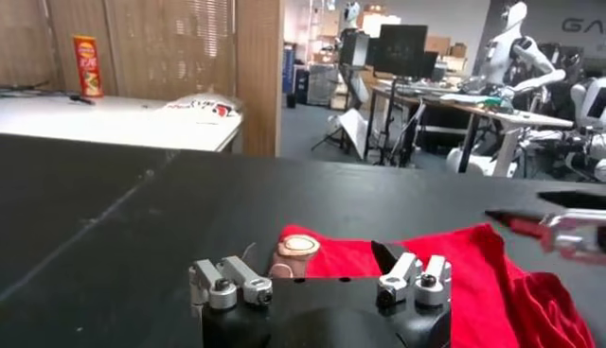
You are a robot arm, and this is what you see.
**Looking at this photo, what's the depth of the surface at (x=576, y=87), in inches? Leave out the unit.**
71.6

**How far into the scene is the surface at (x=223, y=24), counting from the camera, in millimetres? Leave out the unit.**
1283

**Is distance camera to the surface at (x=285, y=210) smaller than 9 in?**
No

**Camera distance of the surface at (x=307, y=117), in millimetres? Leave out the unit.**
5188

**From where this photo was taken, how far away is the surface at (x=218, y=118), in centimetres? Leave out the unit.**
93.5

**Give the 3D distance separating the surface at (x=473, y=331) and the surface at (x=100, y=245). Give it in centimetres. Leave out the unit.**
36.3

